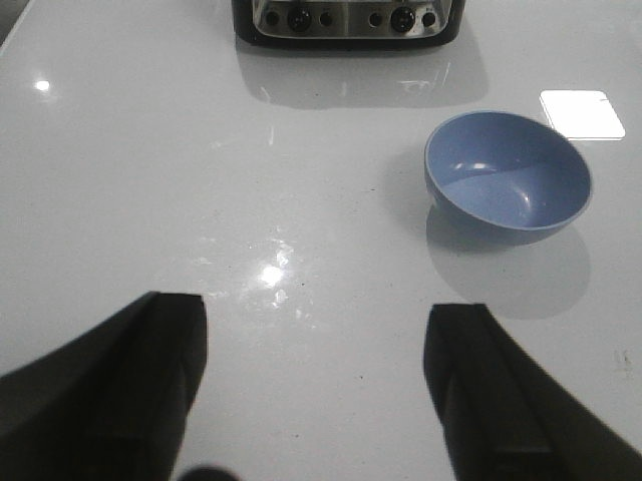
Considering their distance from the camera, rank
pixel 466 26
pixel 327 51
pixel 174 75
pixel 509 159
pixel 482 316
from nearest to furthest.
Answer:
pixel 482 316 < pixel 509 159 < pixel 174 75 < pixel 327 51 < pixel 466 26

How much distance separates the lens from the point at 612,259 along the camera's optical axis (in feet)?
1.382

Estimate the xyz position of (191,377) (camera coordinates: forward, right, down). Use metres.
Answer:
(0.098, -0.026, 0.031)

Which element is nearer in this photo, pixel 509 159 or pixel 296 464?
pixel 296 464

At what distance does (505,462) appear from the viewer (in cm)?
7.0

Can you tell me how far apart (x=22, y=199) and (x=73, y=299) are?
12.4 centimetres

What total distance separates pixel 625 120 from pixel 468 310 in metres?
0.530

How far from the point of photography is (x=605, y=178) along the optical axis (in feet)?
1.572

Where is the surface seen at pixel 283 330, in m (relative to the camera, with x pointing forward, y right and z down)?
(0.372, -0.029, 0.085)

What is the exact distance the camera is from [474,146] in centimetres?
46.2

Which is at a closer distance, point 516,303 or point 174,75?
point 516,303

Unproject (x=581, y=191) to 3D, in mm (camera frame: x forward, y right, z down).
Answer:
(399, 209, -21)

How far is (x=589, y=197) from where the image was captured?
385 millimetres

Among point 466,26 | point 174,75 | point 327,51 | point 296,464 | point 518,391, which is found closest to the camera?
point 518,391

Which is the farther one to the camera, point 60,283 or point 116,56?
point 116,56

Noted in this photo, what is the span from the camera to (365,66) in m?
0.579

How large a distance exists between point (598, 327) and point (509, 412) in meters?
0.359

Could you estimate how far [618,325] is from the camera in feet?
1.256

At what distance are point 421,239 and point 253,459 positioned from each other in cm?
21.8

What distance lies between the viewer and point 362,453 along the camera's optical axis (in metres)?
0.322

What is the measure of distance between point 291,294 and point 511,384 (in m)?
0.315

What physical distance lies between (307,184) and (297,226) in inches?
1.99

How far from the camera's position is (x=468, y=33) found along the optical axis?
62.8cm
